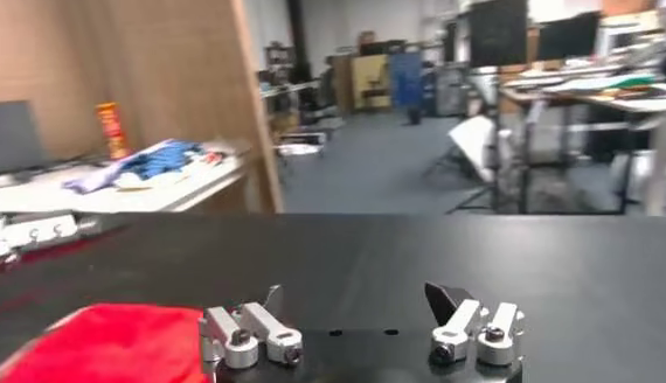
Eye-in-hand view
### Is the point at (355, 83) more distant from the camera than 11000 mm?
No.

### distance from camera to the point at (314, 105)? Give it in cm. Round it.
643 cm.

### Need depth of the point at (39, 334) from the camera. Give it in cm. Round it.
43 cm.

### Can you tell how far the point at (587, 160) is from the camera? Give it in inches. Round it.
128 in.

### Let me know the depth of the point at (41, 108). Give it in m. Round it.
1.65 m.

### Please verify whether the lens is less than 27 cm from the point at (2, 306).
No.

